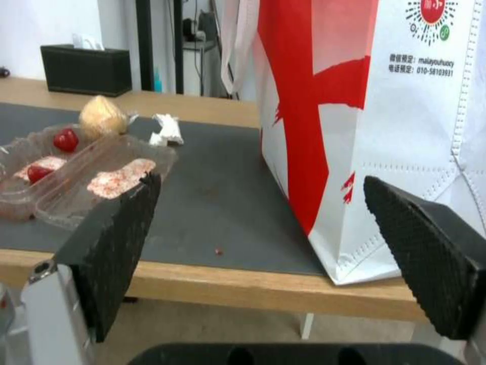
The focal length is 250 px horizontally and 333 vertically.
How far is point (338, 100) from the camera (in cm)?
21.2
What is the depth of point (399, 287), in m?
0.245
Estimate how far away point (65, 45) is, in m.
0.740
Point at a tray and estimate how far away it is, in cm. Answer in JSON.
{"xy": [66, 204], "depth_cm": 31.4}
